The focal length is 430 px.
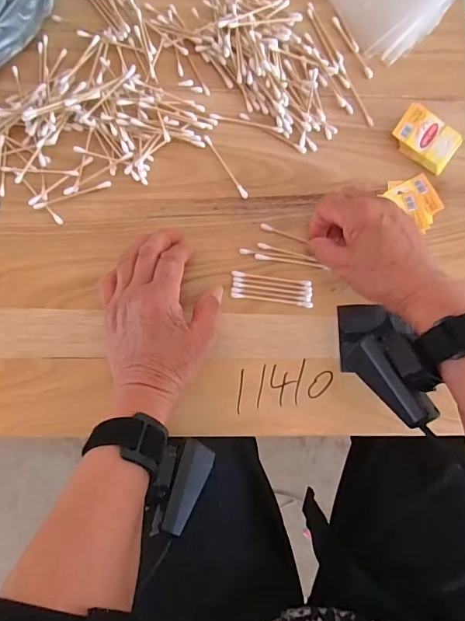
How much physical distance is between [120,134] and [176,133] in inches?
2.02

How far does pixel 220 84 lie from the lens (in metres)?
0.417

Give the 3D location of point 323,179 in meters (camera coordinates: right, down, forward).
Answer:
(0.086, -0.125, 0.413)

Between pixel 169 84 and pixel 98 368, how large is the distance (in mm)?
275

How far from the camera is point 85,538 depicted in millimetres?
238

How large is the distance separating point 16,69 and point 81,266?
8.01 inches

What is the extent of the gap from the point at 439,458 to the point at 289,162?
0.979 feet

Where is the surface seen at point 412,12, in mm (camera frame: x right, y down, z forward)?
(174, -289, 423)

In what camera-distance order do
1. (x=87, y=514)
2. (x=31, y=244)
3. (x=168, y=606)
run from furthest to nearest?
(x=31, y=244) → (x=168, y=606) → (x=87, y=514)

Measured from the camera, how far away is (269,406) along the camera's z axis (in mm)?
374

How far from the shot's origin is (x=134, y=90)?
15.89 inches

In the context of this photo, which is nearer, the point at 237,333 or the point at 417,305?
the point at 417,305

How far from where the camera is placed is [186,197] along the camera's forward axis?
401 millimetres

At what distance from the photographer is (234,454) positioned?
15.88 inches

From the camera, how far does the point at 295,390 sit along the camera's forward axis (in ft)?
1.241

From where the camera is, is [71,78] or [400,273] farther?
[71,78]

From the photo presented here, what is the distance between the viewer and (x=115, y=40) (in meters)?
0.415

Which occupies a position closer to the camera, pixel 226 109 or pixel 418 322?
pixel 418 322

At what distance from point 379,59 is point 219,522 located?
465 mm

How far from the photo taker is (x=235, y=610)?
362mm

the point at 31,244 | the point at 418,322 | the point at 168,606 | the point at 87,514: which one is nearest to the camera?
the point at 87,514

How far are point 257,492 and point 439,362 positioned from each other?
0.695 feet

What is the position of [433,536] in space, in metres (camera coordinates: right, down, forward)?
(0.164, 0.185, 0.358)
